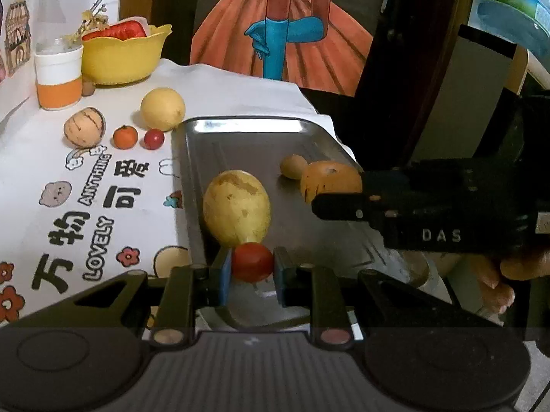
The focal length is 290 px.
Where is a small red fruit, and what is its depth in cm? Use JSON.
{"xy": [252, 259], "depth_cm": 13.8}
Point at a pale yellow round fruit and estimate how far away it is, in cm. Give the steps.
Pixel: (235, 200)
Edges: (203, 214), (269, 201)
Size in pixels = √((269 − 203)² + (214 − 201)²) = 67 px
Physical size ≈ 4.8 cm
Distance from the camera = focal length × physical size ÷ size in pixels = 290 × 4.8 ÷ 67 = 20.8 cm
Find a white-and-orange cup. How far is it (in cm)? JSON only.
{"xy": [56, 60], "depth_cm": 30.7}
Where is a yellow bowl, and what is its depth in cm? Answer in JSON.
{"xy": [110, 60], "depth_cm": 39.4}
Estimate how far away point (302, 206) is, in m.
0.27
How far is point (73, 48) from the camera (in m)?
0.32
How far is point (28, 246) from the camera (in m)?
0.17
